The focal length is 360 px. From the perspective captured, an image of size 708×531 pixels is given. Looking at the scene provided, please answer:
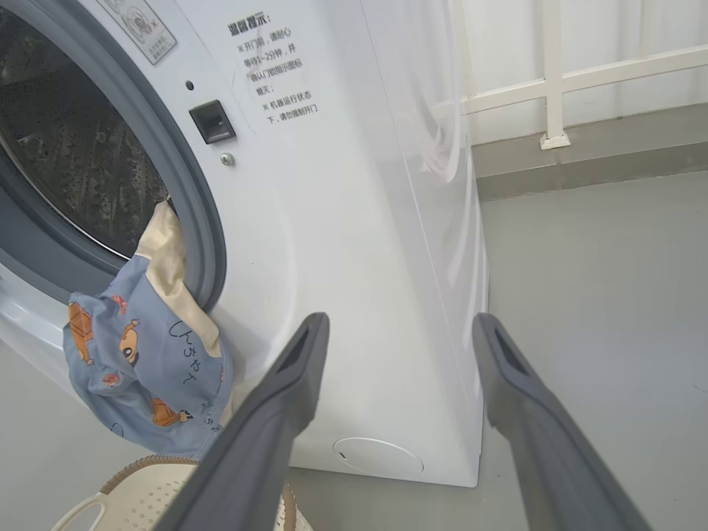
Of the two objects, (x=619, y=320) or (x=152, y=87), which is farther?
(x=619, y=320)

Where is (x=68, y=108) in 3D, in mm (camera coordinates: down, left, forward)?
(-218, 393, 521)

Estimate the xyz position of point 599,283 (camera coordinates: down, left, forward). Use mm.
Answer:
(32, -428, 587)

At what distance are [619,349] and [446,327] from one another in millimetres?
361

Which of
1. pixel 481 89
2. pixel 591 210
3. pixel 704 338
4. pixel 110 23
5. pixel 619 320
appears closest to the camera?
pixel 110 23

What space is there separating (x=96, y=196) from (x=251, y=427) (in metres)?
0.633

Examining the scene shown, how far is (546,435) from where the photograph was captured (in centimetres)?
6.1

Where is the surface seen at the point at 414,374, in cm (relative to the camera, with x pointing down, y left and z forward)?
(8.7, -4.9, 28.2)

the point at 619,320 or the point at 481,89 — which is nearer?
the point at 619,320

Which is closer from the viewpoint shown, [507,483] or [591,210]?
[507,483]

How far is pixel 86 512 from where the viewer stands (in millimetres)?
453

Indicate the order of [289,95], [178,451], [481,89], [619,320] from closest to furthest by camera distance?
[289,95], [178,451], [619,320], [481,89]

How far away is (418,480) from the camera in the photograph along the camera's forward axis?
0.407 metres

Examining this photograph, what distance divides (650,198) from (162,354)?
3.006 ft

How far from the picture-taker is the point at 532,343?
54.4 centimetres

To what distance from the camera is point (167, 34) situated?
0.196 metres

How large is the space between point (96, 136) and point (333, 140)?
57.2 cm

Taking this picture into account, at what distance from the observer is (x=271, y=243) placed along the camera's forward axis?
0.866 ft

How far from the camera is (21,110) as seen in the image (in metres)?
0.430

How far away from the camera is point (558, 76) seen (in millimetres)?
779

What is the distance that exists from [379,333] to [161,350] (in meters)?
0.183

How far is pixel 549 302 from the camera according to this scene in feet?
1.953

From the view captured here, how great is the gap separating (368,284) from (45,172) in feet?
1.643
